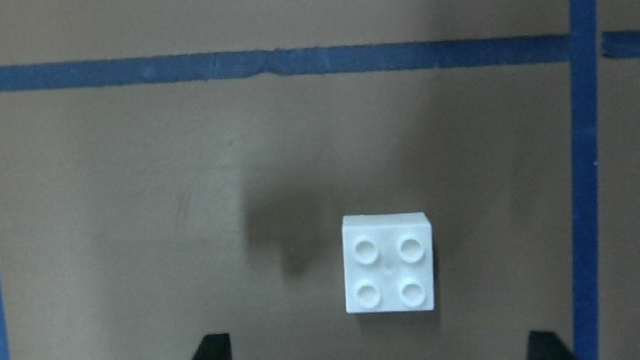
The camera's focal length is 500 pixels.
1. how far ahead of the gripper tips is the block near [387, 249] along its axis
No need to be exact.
2 cm
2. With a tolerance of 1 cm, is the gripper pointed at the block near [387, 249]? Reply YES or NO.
NO
